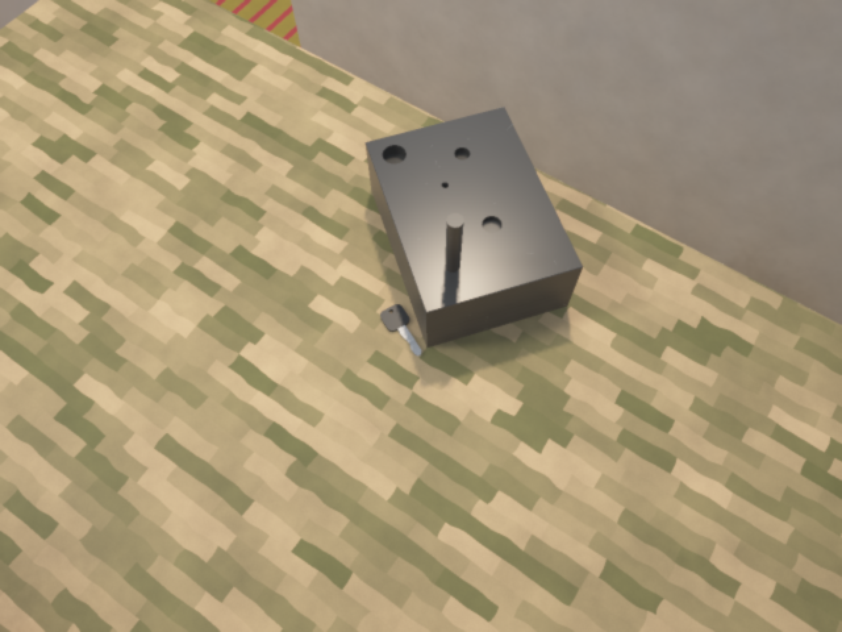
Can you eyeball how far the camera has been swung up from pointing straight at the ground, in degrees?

about 26°

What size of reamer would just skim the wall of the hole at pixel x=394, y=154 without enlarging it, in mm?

about 21 millimetres

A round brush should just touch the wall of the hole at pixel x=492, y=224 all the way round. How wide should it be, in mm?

about 17 millimetres

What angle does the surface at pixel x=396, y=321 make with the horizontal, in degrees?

about 1°

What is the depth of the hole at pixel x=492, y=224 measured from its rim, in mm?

about 6 millimetres

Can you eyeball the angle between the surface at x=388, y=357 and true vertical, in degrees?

about 90°

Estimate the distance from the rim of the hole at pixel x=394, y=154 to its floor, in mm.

about 12 millimetres

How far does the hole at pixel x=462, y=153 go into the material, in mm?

about 8 millimetres

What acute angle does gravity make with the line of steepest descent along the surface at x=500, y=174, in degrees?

about 90°

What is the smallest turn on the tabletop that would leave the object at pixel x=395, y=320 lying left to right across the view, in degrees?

about 59°

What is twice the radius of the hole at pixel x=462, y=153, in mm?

about 14 millimetres

